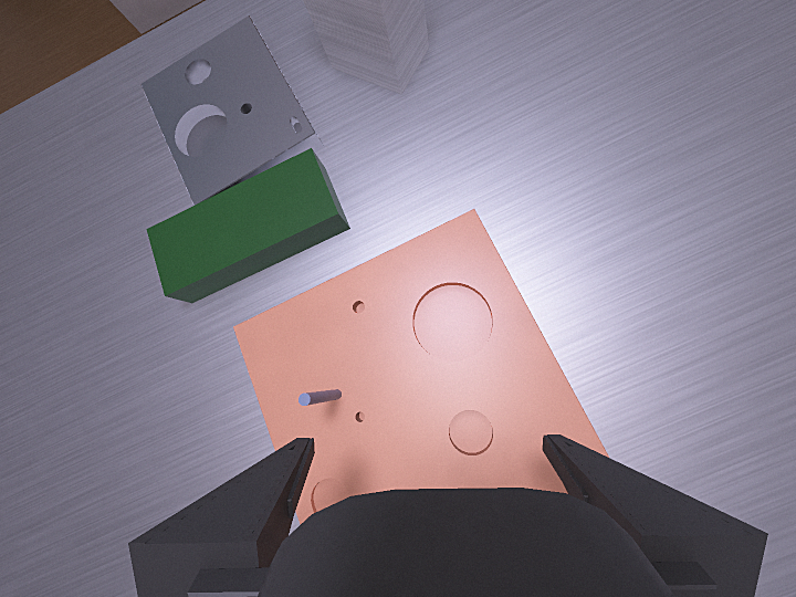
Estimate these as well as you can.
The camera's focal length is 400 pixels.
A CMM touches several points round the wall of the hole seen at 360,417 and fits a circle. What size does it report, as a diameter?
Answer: Approximately 0.5 cm.
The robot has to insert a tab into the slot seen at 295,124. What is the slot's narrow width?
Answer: Approximately 0.5 cm.
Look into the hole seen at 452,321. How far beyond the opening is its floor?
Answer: Approximately 0.6 cm.
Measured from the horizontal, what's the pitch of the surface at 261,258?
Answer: Approximately 90 deg.
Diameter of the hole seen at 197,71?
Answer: Approximately 1.8 cm.
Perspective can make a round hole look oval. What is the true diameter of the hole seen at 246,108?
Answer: Approximately 0.7 cm.
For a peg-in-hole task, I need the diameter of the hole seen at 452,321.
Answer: Approximately 4.0 cm.
